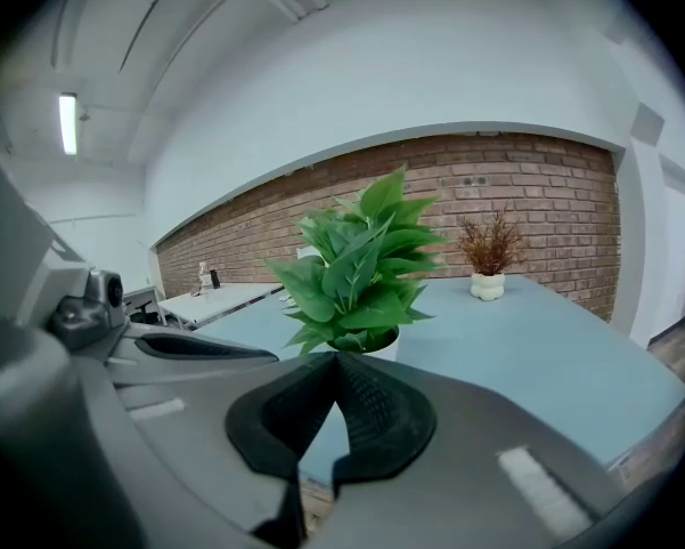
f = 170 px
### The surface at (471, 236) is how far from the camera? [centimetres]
44.9 cm

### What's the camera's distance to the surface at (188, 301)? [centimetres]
83.0 cm

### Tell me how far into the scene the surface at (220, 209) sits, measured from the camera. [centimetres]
116.7 cm

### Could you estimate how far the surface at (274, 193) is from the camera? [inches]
37.6 in

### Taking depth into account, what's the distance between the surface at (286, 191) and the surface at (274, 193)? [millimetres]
99 mm

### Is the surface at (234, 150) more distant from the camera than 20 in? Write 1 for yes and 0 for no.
1

